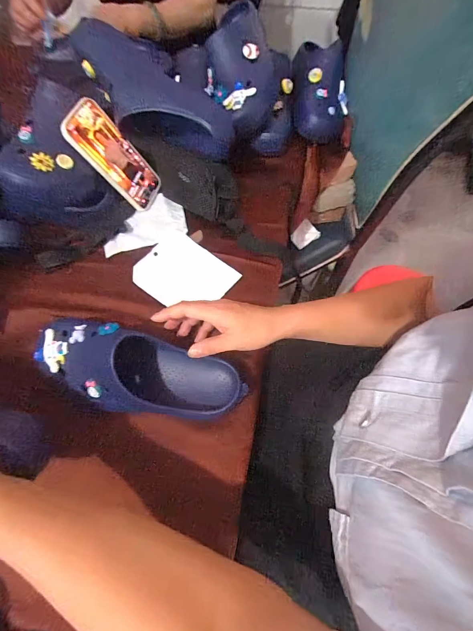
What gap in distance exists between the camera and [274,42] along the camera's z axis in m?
1.40

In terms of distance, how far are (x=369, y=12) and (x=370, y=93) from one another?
0.395ft

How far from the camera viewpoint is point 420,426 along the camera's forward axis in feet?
0.74

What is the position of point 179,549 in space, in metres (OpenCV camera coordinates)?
(-0.049, 0.200, 0.256)

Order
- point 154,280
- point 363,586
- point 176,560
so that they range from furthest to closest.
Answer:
1. point 154,280
2. point 176,560
3. point 363,586

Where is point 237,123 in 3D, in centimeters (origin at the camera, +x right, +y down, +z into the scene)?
(0.2, -33.2, 51.7)

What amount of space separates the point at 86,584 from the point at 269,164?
2.055ft

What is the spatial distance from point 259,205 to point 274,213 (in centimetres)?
3.3

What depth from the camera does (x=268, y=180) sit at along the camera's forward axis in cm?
57.1

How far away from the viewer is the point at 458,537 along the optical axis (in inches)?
6.25

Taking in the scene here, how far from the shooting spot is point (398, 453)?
224 mm

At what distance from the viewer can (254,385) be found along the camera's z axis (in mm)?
432

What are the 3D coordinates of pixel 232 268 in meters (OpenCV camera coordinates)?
(-0.007, -0.076, 0.484)

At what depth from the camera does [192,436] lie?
15.80 inches

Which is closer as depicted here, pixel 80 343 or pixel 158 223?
pixel 80 343

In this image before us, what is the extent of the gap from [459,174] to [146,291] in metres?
1.61

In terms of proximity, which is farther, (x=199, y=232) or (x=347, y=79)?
(x=347, y=79)

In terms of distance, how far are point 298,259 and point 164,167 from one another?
357 millimetres

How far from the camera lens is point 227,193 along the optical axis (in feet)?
1.67

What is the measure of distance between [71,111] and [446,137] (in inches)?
21.75

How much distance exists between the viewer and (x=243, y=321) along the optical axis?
0.35m

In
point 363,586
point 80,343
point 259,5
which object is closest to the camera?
point 363,586

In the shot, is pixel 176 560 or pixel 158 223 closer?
pixel 176 560
